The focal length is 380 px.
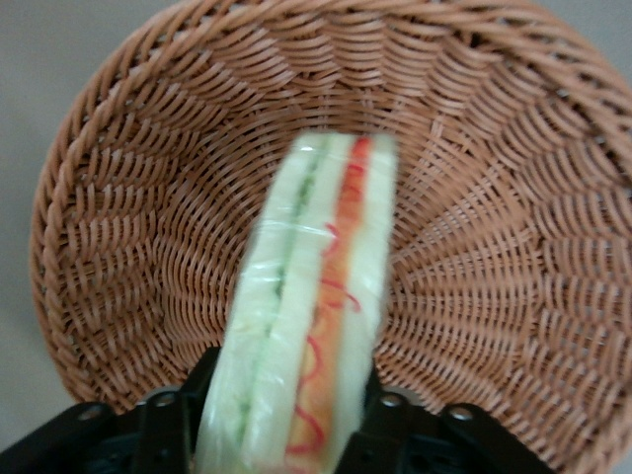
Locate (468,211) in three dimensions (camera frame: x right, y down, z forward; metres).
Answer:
(0.076, -0.015, 0.193)

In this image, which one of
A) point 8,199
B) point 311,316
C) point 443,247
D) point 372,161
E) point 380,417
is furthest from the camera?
point 8,199

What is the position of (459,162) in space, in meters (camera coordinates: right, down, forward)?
(0.069, -0.039, 0.188)

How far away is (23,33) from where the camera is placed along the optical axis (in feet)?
0.679

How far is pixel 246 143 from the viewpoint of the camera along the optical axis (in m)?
0.198

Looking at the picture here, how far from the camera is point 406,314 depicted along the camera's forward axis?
0.214m

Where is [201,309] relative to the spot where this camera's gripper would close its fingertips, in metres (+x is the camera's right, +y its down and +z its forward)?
(-0.057, -0.012, 0.063)

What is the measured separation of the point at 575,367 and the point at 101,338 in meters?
0.248

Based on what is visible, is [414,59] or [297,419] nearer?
[297,419]

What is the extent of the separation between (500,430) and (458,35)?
0.134 meters

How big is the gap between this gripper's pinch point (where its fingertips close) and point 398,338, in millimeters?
79

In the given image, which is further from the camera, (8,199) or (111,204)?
(8,199)

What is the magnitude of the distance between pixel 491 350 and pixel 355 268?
125mm

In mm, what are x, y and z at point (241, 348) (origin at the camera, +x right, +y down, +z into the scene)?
(-25, 34, 123)

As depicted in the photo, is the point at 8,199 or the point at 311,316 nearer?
the point at 311,316

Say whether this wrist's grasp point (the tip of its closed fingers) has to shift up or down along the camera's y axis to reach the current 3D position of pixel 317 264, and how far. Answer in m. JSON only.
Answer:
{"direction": "up", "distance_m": 0.045}

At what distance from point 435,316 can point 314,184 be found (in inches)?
4.37

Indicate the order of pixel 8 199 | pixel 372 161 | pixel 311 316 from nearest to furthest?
pixel 311 316 < pixel 372 161 < pixel 8 199

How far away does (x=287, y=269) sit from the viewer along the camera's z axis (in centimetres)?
13.4

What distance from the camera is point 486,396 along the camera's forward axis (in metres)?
0.220

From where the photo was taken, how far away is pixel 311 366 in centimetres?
12.1

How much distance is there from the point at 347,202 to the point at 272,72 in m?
0.074

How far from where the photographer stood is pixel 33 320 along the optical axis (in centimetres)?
26.2

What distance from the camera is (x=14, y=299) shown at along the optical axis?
0.849 feet

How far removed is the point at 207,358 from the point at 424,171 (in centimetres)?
13.1

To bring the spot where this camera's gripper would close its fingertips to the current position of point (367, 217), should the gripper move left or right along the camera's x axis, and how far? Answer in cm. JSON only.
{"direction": "right", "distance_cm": 3.1}

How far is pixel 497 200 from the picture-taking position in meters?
0.189
